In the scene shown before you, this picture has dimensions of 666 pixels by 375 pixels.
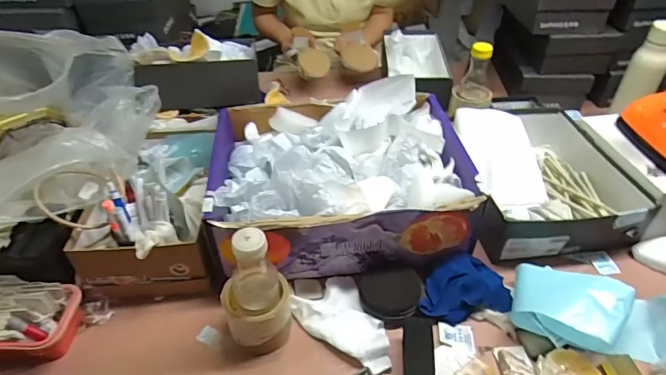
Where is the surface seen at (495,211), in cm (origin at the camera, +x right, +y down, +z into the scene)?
(24.8, 3.6, 68.4)

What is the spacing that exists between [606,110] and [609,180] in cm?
33.2

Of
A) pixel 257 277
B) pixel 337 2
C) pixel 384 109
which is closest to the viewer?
pixel 257 277

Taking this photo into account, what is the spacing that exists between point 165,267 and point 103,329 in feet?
0.403

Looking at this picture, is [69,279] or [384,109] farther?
[384,109]

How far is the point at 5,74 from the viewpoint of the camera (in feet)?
2.332

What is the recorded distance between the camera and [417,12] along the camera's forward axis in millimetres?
2751

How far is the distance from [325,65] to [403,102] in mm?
358

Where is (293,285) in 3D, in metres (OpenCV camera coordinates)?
(-0.061, 0.152, 0.695)

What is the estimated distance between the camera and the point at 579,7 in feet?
3.002

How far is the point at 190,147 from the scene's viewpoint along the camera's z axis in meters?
0.866

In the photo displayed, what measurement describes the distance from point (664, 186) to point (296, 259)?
59.2 cm

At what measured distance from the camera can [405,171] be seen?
0.717 m

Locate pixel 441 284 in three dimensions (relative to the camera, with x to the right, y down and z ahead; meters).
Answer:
(0.158, 0.141, 0.650)

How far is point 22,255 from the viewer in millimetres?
605

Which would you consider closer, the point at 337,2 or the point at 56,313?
the point at 56,313

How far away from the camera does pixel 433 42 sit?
1234 millimetres

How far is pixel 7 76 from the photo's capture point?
0.716 m

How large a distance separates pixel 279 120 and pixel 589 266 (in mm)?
578

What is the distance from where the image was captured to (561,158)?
2.988 ft

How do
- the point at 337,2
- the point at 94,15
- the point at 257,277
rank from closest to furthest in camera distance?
the point at 257,277, the point at 94,15, the point at 337,2

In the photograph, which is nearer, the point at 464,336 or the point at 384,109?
the point at 464,336

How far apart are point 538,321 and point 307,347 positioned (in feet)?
1.056
